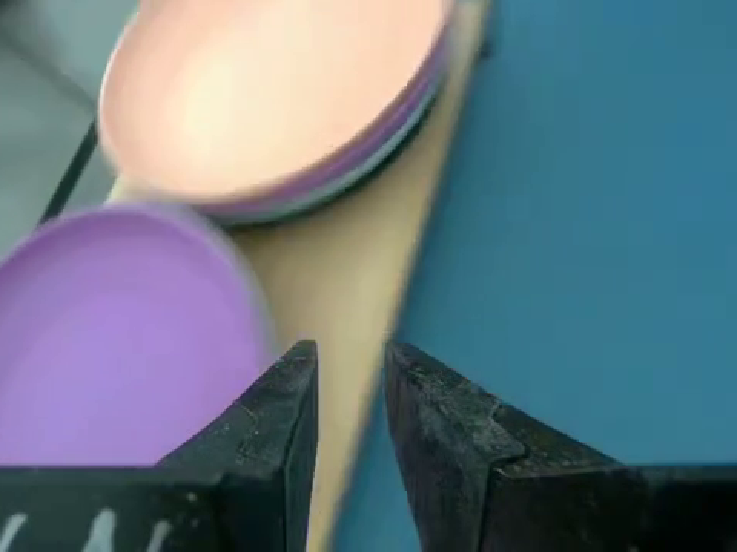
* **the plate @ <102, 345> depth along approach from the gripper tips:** 112 millimetres
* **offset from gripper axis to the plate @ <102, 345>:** 109 millimetres left, then 53 millimetres down
